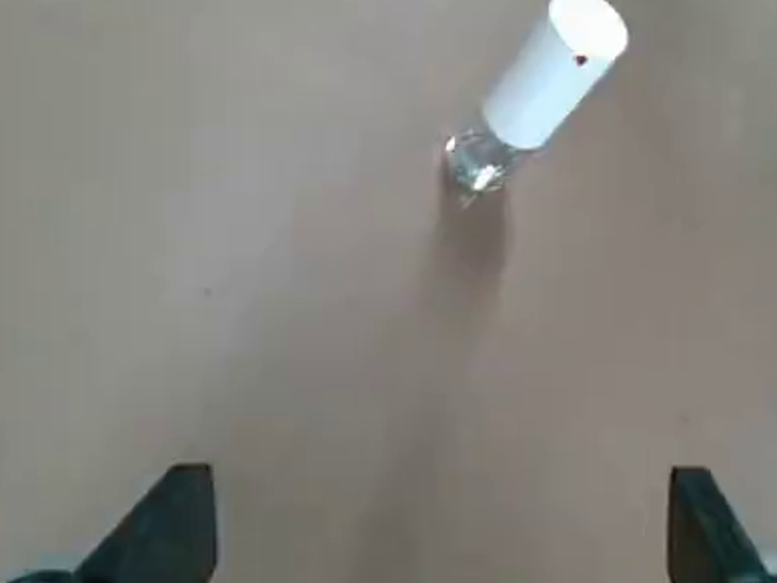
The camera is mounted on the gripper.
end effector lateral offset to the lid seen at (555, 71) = right: 2 inches
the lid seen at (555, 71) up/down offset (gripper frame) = up: 4 inches
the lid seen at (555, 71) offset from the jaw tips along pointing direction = 15 inches
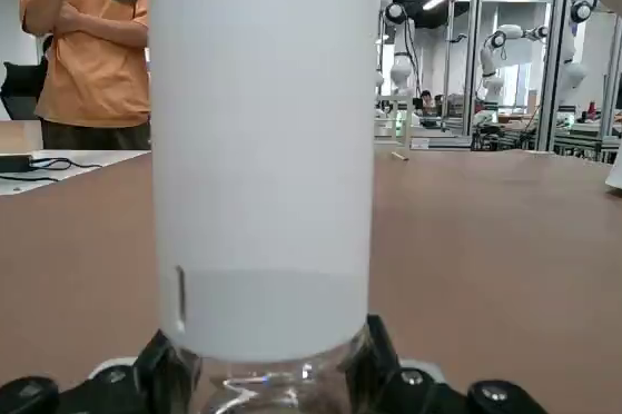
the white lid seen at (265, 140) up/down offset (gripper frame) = up: 3 inches
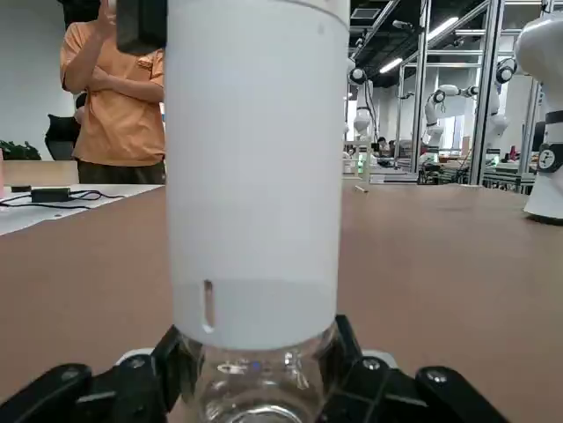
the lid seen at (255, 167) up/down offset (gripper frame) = up: 3 inches
